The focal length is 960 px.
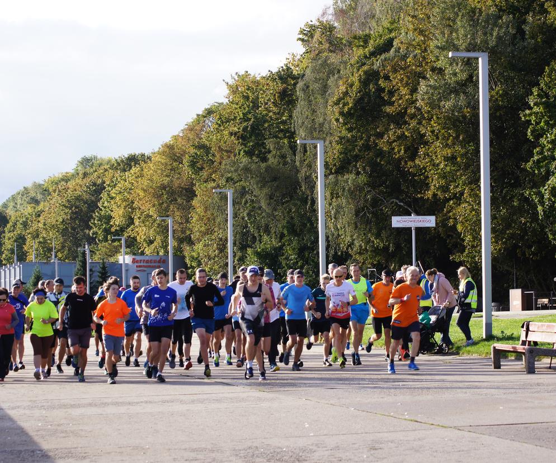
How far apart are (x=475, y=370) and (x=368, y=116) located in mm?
30681

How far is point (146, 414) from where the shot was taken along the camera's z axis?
36.6 ft

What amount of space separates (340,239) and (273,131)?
14.9 meters

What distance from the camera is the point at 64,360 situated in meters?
23.4

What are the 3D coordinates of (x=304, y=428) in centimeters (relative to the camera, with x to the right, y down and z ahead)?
(27, 199, 972)

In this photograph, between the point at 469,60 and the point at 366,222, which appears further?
the point at 366,222

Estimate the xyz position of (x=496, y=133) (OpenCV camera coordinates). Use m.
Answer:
(8.56, -3.82, 37.56)

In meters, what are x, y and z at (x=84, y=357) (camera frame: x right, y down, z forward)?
(-3.32, 2.16, 16.50)

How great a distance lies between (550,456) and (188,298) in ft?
32.8

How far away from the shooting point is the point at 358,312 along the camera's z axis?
1794 centimetres

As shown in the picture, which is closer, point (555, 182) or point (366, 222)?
point (555, 182)

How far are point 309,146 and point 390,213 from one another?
771cm

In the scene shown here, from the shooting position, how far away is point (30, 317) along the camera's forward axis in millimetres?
17188

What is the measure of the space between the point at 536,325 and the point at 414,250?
1127 centimetres

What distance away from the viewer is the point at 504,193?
3700cm

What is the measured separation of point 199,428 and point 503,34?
29208 mm

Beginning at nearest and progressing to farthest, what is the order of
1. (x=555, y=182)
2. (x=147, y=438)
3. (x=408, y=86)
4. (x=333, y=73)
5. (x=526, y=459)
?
(x=526, y=459) → (x=147, y=438) → (x=555, y=182) → (x=408, y=86) → (x=333, y=73)

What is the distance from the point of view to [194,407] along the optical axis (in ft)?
38.7

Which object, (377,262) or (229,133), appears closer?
(377,262)

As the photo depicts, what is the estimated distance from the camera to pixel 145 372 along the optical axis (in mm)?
16609

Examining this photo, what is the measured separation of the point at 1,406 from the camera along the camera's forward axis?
12.5m

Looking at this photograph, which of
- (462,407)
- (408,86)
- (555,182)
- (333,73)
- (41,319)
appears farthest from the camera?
(333,73)

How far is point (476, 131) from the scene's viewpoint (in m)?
37.4
